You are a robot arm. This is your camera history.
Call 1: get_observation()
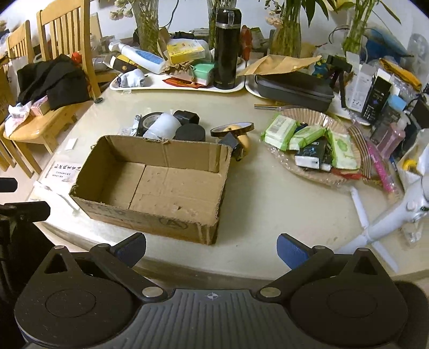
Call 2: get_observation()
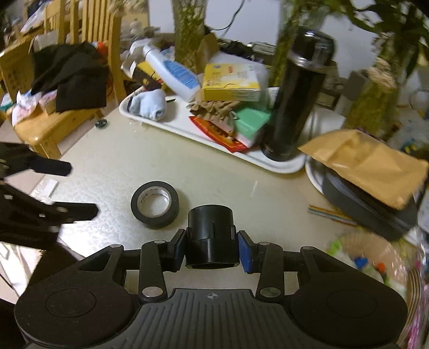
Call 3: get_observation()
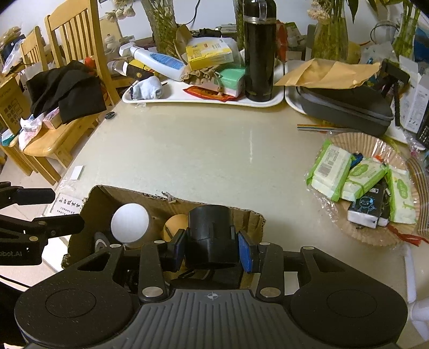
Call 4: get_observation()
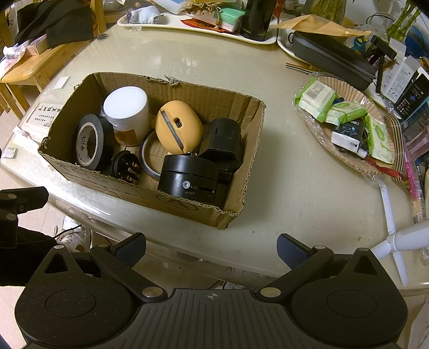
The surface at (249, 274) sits 212 millimetres from the camera.
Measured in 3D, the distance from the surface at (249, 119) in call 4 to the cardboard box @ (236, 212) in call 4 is 128 millimetres.
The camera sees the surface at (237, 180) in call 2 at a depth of 333 millimetres.
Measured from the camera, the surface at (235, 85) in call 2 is 310 millimetres away.
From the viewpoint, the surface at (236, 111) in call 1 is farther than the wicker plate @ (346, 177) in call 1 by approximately 154 millimetres.
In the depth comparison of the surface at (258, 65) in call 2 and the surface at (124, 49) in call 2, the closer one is the surface at (258, 65) in call 2.
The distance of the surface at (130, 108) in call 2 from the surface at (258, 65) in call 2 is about 294 millimetres.
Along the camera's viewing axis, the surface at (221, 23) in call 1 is 363 millimetres out.
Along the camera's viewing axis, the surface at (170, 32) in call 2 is 843 millimetres out.
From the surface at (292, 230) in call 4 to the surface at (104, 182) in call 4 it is 219 millimetres.
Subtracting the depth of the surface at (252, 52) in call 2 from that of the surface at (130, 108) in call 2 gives -220 millimetres.
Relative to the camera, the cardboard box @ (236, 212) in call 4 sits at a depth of 158 millimetres.
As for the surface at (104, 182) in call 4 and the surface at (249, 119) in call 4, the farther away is the surface at (249, 119) in call 4.
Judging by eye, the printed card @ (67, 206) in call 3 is 329 millimetres from the camera.
